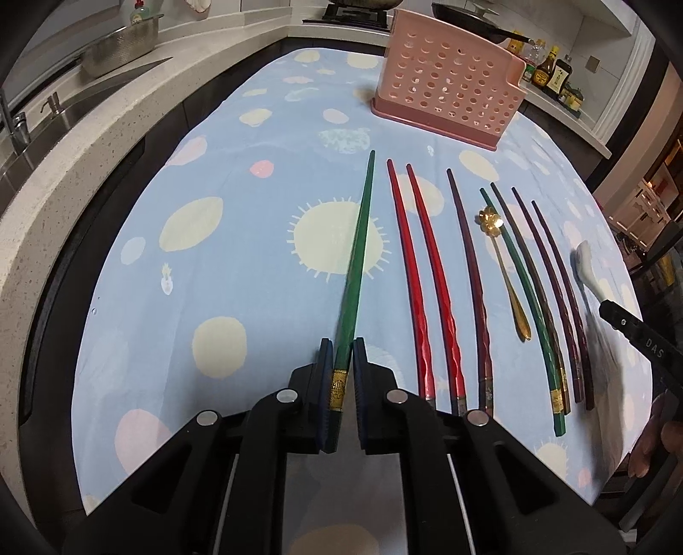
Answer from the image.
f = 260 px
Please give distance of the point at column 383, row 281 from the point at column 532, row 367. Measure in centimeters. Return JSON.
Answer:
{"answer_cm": 13.0}
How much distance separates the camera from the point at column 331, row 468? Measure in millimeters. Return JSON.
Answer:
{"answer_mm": 106}
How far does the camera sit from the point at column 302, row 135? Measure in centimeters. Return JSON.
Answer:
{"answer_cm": 22.5}
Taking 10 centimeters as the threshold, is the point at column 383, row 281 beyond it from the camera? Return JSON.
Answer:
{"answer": true}
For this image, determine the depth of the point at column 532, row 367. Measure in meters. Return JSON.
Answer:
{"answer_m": 0.146}
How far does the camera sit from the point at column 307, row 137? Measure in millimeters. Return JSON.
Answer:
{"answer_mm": 225}
